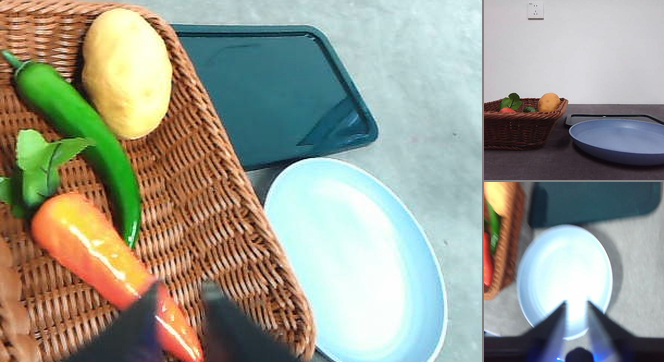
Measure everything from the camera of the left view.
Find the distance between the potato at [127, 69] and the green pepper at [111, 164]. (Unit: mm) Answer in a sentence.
It's about 65 millimeters.
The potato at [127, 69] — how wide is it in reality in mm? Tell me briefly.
Around 66 millimeters across.
